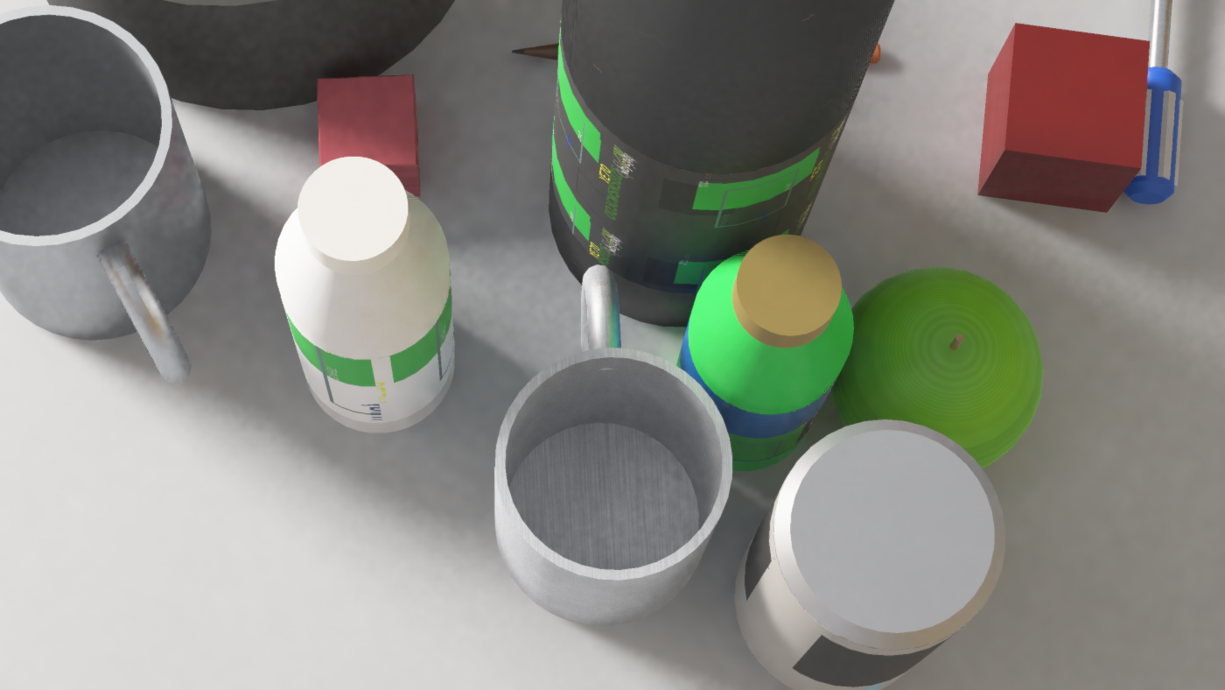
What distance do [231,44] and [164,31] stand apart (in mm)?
22

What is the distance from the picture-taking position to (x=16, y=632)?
76.8 cm

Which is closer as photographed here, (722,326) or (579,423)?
(722,326)

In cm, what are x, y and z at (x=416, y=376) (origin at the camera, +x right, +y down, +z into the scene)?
(-6.1, 1.0, 73.9)

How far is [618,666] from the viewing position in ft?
2.542

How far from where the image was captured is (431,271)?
683 millimetres

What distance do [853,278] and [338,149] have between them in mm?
181

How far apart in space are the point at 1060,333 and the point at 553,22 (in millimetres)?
207

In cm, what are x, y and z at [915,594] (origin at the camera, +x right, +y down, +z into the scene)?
(8.5, 7.0, 66.2)

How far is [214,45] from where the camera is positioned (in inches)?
29.97

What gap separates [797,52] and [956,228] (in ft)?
0.828

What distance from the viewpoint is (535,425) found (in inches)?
29.78

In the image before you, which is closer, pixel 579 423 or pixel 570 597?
pixel 570 597

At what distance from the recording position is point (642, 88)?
615mm

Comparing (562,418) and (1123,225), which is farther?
(1123,225)

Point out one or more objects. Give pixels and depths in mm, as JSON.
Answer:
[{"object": "screwdriver", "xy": [1159, 116], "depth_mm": 816}, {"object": "mug", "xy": [608, 475], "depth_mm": 788}]

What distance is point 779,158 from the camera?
65.6 cm

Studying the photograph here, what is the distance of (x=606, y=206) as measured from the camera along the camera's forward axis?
71.6 cm
